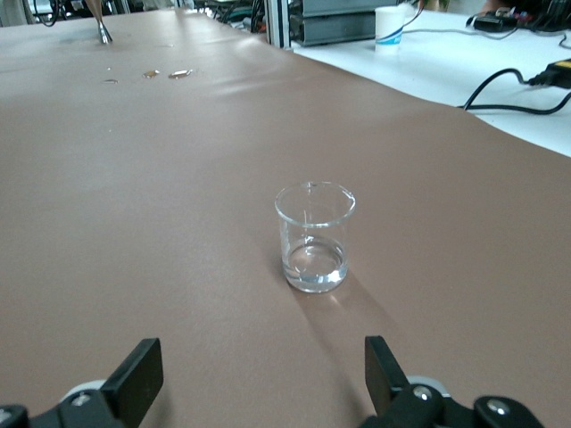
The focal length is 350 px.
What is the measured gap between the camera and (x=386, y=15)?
724 mm

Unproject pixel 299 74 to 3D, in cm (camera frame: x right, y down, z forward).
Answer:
(2.2, -25.9, 63.2)

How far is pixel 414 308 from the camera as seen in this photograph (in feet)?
0.701

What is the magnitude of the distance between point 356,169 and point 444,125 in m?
0.158

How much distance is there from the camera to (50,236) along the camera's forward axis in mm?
290

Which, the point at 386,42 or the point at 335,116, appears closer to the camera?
the point at 335,116

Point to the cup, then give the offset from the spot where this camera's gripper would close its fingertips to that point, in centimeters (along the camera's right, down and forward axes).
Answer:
(314, 236), offset (2.8, -4.6, 5.6)

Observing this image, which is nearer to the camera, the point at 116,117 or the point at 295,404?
the point at 295,404

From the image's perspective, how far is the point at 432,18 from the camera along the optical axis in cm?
111.6

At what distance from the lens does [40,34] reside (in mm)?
1201

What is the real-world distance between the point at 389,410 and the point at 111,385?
88mm

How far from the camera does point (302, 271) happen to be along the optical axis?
233 millimetres

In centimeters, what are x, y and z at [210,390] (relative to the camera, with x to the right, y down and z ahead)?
(-4.0, 9.1, 17.9)

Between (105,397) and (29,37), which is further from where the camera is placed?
(29,37)

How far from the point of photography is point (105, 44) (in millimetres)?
999

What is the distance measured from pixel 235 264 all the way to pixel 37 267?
0.153m

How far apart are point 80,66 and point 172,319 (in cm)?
81.0

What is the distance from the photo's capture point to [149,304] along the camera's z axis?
227 mm
